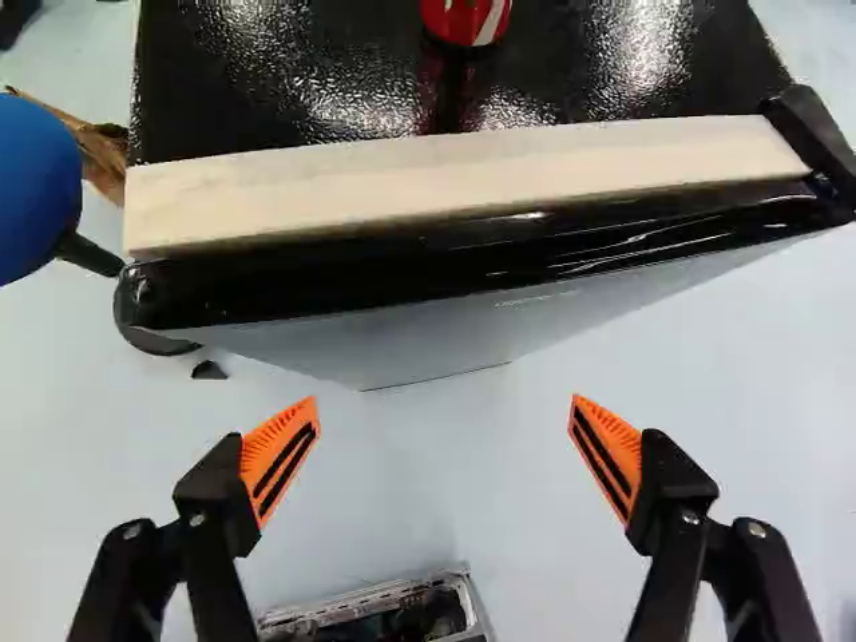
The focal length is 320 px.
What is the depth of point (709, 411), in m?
1.024
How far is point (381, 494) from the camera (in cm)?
85.0
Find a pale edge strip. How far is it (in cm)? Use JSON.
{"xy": [456, 181], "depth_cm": 18.3}
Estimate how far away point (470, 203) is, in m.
0.181
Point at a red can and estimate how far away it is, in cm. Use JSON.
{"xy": [464, 18], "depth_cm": 18.7}
